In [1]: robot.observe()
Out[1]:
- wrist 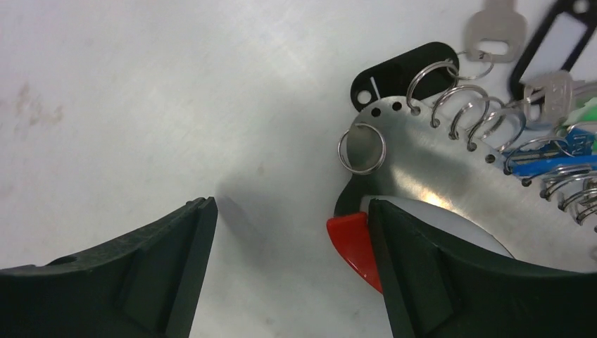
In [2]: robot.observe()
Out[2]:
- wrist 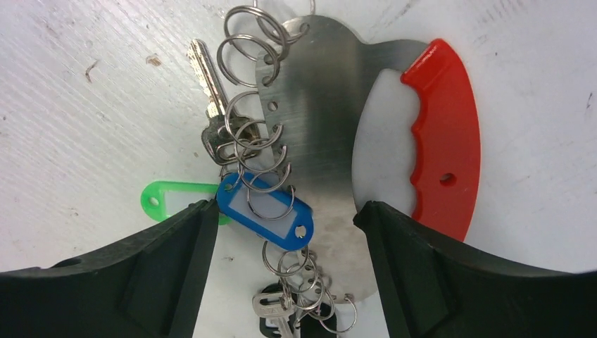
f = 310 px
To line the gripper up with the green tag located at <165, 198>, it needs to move 0.06 m left.
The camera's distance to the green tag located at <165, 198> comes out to 0.15 m.
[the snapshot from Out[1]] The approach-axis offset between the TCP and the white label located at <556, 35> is 0.04 m.
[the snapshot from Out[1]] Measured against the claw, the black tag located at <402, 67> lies right.
